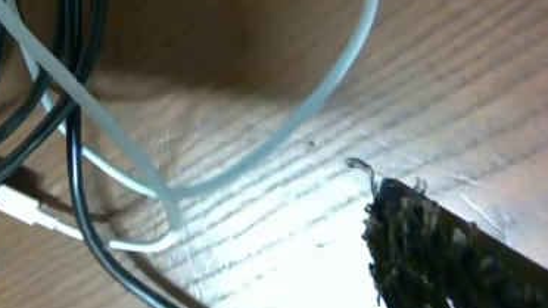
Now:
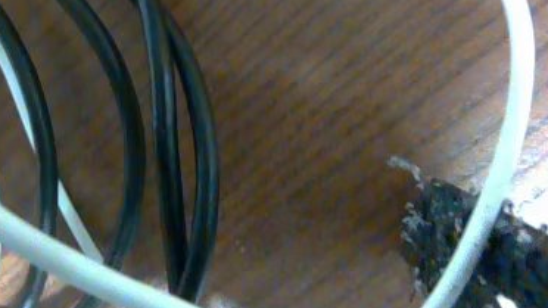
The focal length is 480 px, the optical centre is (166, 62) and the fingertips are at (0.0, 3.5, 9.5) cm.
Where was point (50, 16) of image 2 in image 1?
out of view
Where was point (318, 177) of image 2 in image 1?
[181, 30]
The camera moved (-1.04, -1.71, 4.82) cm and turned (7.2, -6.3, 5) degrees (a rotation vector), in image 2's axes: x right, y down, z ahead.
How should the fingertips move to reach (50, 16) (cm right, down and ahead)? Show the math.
Match in image 1: out of view, so can't triangulate
Estimated depth ~ 12.0 cm
Right of the camera = (x - centre x) * depth / focal length = (50 - 166) * 12.0 / 480 = -2.9 cm
Down from the camera = (y - centre y) * depth / focal length = (16 - 62) * 12.0 / 480 = -1.1 cm
Offset = (right, down, depth) - fingertips = (-2.9, -1.1, 12.0) - (0.0, 3.5, 9.5) = (-2.9, -4.6, 2.5) cm
Would closing now pinch that exact spot? no
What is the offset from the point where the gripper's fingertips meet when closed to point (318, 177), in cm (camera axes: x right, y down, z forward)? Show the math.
Match in image 1: (181, 30)
Lens distortion: small
Corrected for the turn = (181, 30) rotated by (-7.2, 6.3, -5) degrees = (234, 87)
Disparity in y = 87 - 177 = -90 px
Pixels from centre = 87 - 62 = 25 px
Depth = (focal length * move down - pixels from centre * move ahead) / disparity = (480 * (-1.71) - 25 * 4.82) / (-90) = (-820.8 - 120.5) / (-90) = -941.3 / (-90) = 10.5 cm
Right of the camera = (x - centre x) * depth / focal length = (318 - 166) * 10.5 / 480 = 3.3 cm
Down from the camera = (y - centre y) * depth / focal length = (177 - 62) * 10.5 / 480 = 2.5 cm
Offset = (right, down, depth) - fingertips = (3.3, 2.5, 10.5) - (0.0, 3.5, 9.5) = (3.3, -1.0, 1.0) cm
Would closing now pinch that exact spot? maybe
